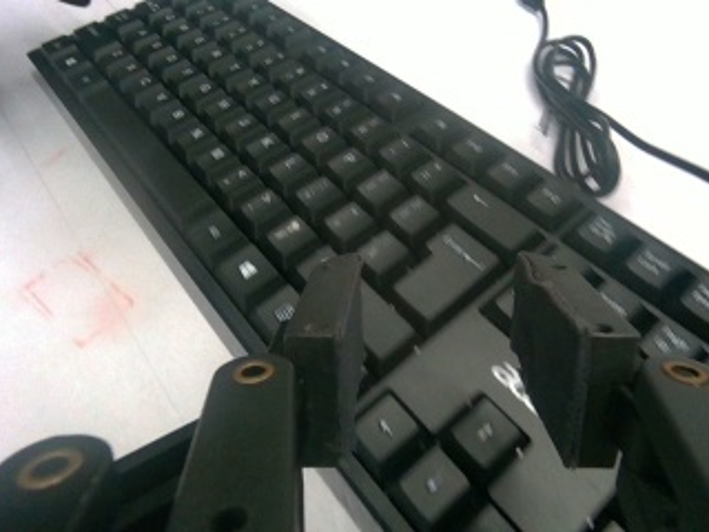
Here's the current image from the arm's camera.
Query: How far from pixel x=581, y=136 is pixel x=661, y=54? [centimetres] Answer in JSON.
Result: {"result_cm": 10.5}
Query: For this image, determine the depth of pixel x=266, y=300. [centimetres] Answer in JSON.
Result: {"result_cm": 16.1}
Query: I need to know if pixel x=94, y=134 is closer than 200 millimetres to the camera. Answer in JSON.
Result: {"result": false}
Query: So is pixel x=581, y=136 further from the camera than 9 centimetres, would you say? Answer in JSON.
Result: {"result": true}
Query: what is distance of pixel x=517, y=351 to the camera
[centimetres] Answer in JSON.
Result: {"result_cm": 9.9}
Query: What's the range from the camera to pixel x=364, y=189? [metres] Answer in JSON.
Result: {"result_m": 0.181}
